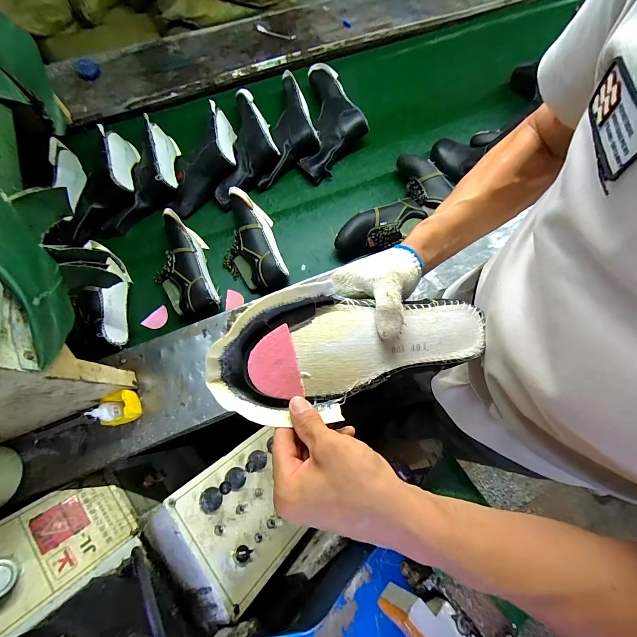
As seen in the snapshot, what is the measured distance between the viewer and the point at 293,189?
0.953 m

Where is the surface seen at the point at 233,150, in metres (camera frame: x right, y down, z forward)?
(-0.251, -0.499, 0.919)

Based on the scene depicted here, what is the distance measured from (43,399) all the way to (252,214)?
58.6 cm

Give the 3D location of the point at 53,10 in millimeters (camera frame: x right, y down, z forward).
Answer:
(-1346, -1563, 1573)

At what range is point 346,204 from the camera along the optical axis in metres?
0.920

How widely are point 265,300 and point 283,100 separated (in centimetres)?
98.9

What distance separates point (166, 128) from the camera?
985 mm

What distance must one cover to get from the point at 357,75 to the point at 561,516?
72.80 inches

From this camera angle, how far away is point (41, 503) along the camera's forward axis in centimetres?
63.1

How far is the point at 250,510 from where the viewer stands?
1.984ft

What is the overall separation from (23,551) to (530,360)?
35.14 inches

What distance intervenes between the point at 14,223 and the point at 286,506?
600 mm

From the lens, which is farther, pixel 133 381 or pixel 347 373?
pixel 133 381

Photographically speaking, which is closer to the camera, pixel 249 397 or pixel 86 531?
pixel 249 397

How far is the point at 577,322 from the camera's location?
0.220 m

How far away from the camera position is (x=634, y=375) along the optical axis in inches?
7.36

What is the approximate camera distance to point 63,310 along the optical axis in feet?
1.728

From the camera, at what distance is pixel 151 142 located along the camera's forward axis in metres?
0.868

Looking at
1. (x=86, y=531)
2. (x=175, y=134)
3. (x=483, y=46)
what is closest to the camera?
(x=86, y=531)

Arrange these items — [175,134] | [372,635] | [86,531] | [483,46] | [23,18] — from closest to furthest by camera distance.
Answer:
[372,635], [86,531], [175,134], [483,46], [23,18]

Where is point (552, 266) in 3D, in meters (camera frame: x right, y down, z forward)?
(0.186, -0.041, 0.247)

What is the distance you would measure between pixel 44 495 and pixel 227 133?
3.314 ft

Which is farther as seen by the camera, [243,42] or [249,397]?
[243,42]
